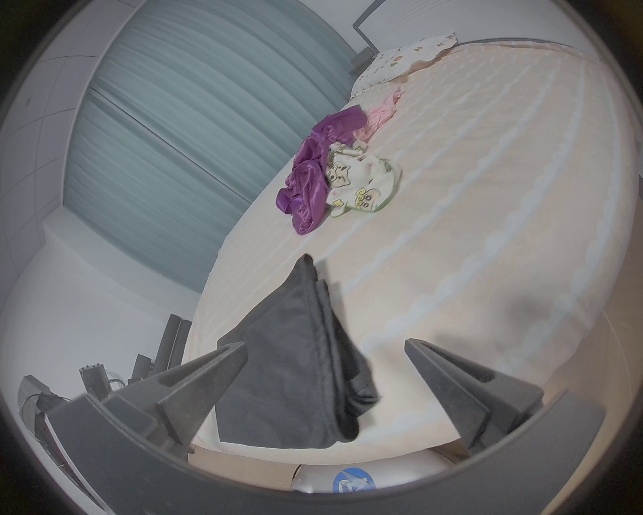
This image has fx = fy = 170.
point (405, 323) camera range - 138mm
which nearer point (288, 364) vs point (428, 132) - Point (288, 364)
point (261, 169) distance from lens - 1464mm
point (366, 403) distance to camera - 116mm
point (430, 282) depth (from camera) - 139mm
distance camera to point (306, 129) - 1322mm
direct distance point (288, 364)–point (405, 323) - 136mm
